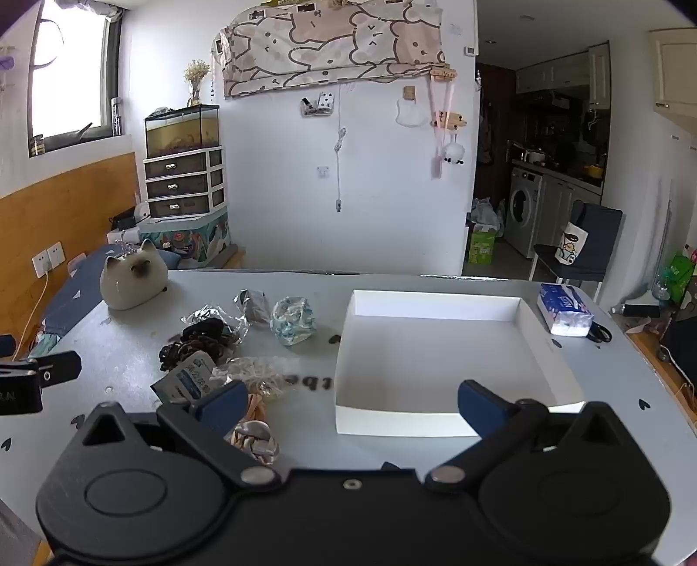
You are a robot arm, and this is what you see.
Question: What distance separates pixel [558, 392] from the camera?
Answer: 0.395 m.

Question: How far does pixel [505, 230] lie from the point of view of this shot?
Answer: 3.266 m.

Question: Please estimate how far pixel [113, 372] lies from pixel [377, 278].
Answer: 0.580 m.

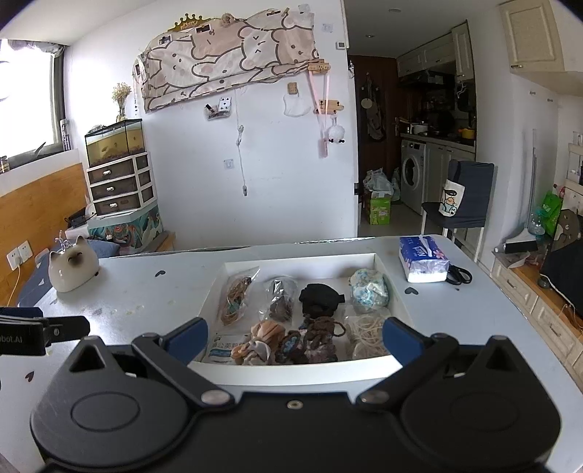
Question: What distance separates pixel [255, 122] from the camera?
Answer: 1.294 m.

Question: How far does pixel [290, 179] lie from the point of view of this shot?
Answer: 1.443 m.

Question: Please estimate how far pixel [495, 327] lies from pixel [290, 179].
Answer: 1.258 m.

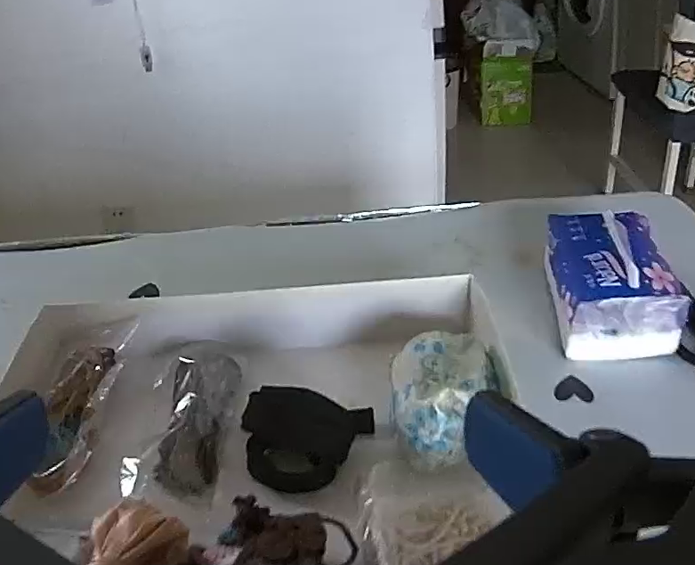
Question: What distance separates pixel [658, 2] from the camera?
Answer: 2.148 m.

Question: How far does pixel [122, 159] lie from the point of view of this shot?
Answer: 1.427 m.

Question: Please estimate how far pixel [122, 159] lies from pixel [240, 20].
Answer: 0.424 m.

